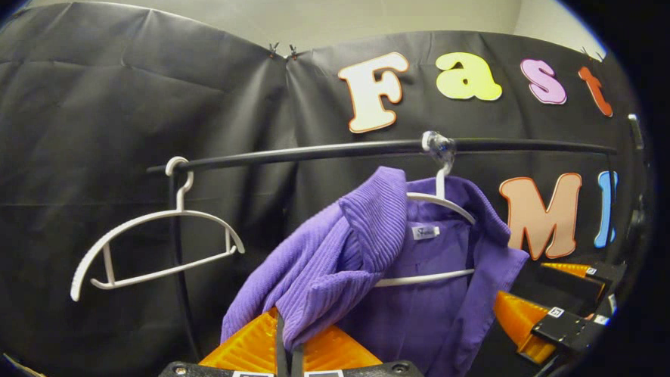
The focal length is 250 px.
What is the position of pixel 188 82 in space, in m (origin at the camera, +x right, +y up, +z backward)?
(-0.391, 0.348, -0.525)

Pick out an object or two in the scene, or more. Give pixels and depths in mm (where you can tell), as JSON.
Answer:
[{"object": "bare white hanger", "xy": [154, 244]}, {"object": "purple ribbed shirt", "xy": [411, 282]}, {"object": "black rail", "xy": [336, 150], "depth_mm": 269}]

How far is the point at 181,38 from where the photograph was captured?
0.500m

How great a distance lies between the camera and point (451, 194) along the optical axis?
0.263 metres

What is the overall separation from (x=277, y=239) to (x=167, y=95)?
0.593 meters

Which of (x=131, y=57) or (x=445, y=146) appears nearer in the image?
(x=445, y=146)

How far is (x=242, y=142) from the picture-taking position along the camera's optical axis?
2.223ft

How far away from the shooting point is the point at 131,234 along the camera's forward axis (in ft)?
1.157

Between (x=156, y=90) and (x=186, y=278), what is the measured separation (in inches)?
21.06

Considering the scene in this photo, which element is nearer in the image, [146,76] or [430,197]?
[430,197]

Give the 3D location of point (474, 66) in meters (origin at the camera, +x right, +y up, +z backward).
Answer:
(0.500, 0.459, -0.627)

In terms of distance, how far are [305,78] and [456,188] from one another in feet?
2.975

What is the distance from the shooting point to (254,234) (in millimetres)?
652

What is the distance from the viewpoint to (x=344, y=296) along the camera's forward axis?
0.109m

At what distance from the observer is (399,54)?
73.3cm

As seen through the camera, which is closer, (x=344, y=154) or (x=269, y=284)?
(x=269, y=284)

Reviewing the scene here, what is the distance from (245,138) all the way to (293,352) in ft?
2.338

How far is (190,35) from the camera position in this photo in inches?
20.94
